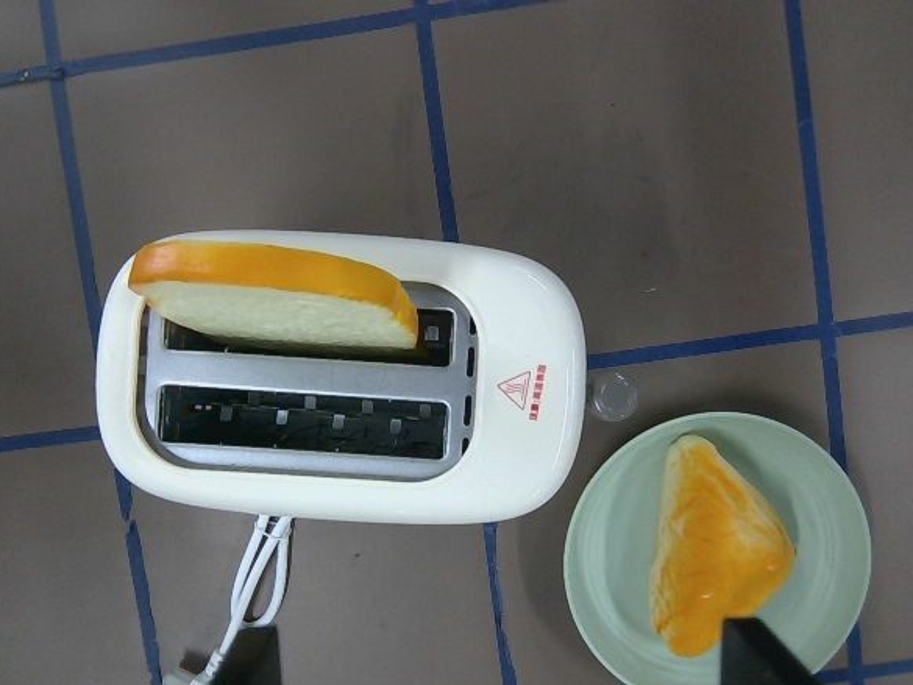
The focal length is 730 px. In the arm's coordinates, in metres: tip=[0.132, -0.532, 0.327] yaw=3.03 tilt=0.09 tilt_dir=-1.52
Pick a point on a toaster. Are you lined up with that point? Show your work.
Toaster: at (454, 429)
Where the gripper would land: (475, 497)
Offset right in the picture ≈ -0.008 m
Offset up in the picture ≈ 0.029 m
Picture right, in the arm's axes = (cos(yaw), sin(yaw)) = (cos(3.03), sin(3.03)) = (-0.994, 0.111)
Picture up, in the arm's axes = (-sin(yaw), cos(yaw)) = (-0.111, -0.994)
Move = offset right * picture right + offset up * picture up = -0.008 * (-0.994, 0.111) + 0.029 * (-0.111, -0.994) = (0.005, -0.030) m
New position = tip + move = (0.132, -0.532) + (0.005, -0.030) = (0.137, -0.562) m
Distance to move = sqrt(0.005^2 + (-0.030)^2) = 0.030 m
Lined up (within 0.02 m)? 0.030 >= 0.02, so no
